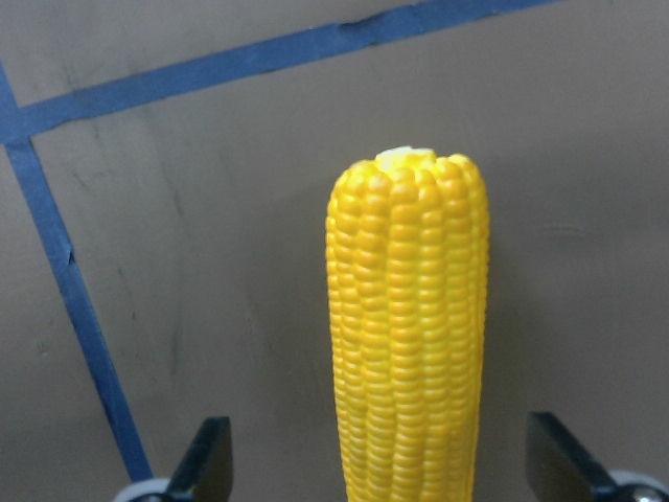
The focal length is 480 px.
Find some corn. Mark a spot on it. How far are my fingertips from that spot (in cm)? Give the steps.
Where the fingertips would meet: at (374, 426), depth: about 16.0 cm
Corn: at (408, 335), depth: about 13.5 cm
Forward = object depth - fingertip depth = 13.5 - 16.0 = -2.5 cm
Right of the fingertips: about 0.7 cm
Down from the fingertips: about -3.5 cm
Total distance = sqrt(forward^2 + right^2 + down^2) = sqrt((-2.5)^2 + 0.7^2 + (-3.5)^2) = 4.4 cm
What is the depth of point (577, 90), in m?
0.165
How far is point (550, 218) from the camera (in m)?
0.175
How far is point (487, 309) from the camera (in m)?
0.182
